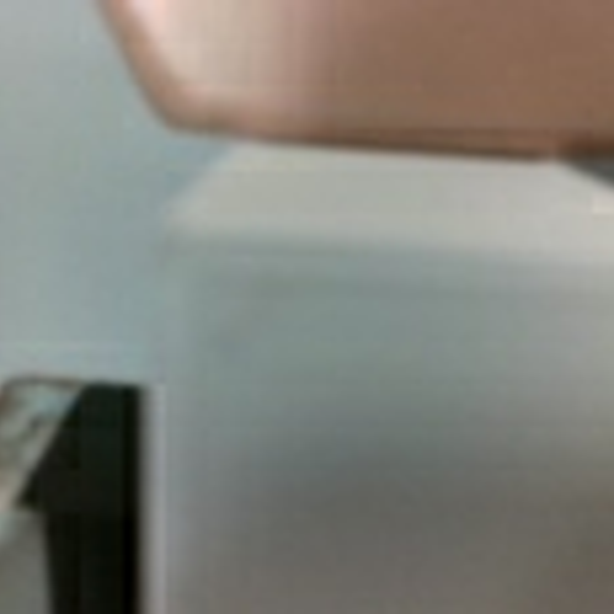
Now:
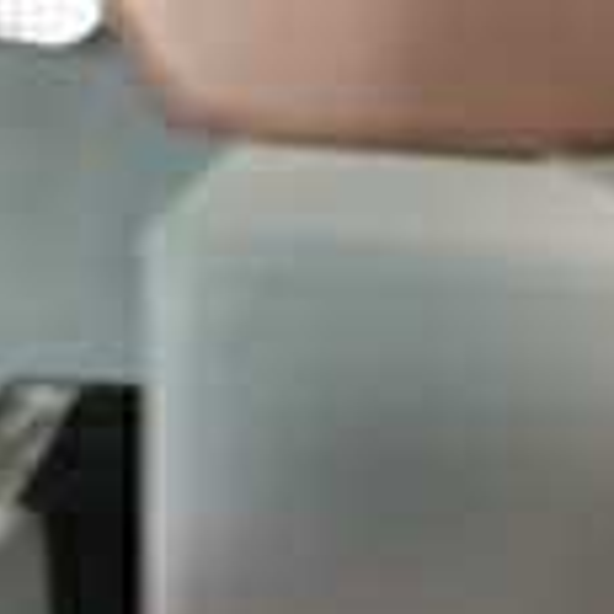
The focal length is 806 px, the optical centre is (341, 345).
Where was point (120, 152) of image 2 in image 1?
out of view
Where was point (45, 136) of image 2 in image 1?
out of view
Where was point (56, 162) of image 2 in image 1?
out of view
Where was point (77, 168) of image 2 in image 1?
out of view
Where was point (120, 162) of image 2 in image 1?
out of view
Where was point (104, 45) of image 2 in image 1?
out of view
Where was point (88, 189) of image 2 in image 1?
out of view
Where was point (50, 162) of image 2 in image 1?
out of view
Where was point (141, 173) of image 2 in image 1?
out of view
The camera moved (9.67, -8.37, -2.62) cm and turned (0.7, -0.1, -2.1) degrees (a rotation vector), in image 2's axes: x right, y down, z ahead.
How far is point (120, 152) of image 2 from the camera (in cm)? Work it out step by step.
Same point in image 1: out of view, so can't triangulate
Estimated depth ≈ 29.0 cm
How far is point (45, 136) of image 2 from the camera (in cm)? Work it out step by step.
Same point in image 1: out of view, so can't triangulate
Estimated depth ≈ 28.8 cm
